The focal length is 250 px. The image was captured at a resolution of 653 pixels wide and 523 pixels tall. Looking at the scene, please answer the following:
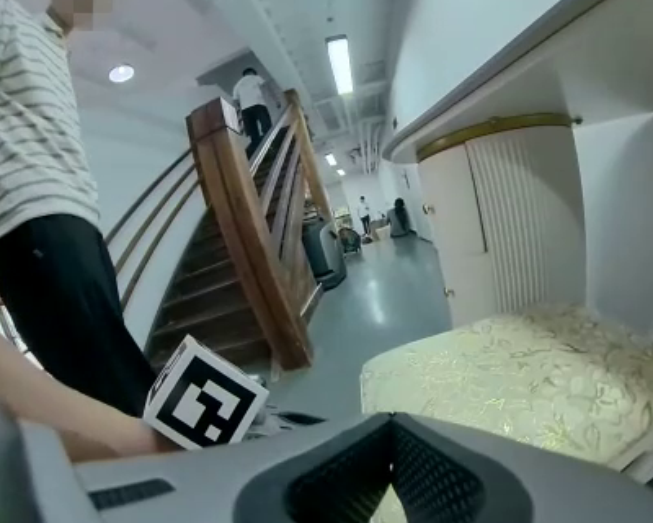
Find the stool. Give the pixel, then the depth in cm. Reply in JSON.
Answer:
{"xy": [529, 370], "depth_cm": 18.7}

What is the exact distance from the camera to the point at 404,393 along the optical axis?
0.836 ft

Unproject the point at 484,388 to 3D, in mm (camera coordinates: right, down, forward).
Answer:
(159, 132, 200)

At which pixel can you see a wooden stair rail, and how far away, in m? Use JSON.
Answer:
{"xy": [244, 224], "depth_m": 1.103}

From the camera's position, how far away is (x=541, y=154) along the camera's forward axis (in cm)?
36.3

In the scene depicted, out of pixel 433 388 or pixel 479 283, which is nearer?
pixel 433 388

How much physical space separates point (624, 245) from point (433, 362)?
29.58 inches

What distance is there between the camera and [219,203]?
1.092 meters

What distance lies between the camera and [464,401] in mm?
198

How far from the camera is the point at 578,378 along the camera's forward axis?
0.140 meters

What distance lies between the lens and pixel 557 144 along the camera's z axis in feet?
1.156

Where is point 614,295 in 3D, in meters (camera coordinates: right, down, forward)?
(0.899, 0.074, 0.445)

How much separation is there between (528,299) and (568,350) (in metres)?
0.292

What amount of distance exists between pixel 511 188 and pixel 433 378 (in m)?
0.405

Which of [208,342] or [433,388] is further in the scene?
[208,342]

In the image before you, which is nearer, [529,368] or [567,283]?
[529,368]

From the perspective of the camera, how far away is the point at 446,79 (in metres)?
1.281

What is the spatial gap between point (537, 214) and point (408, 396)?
440 millimetres

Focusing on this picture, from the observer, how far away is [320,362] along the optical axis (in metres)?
1.281
